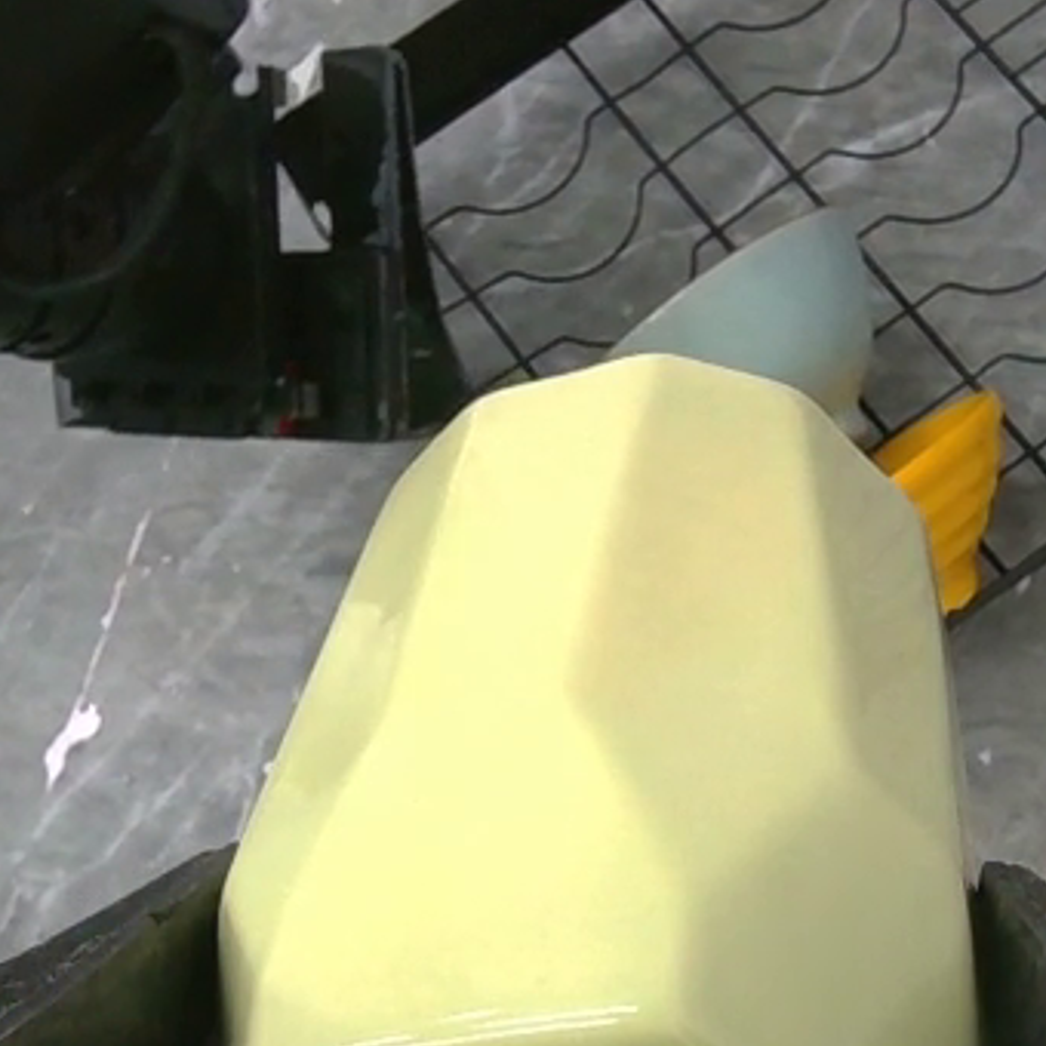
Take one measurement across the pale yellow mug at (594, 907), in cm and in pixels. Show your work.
Physical span ≈ 6.7 cm
Opposite edges: (222, 915), (966, 901)
Span in pixels = √((966 − 222)² + (915 − 901)²) = 744 px
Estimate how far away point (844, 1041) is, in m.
0.10
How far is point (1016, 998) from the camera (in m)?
0.12
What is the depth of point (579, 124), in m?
0.55
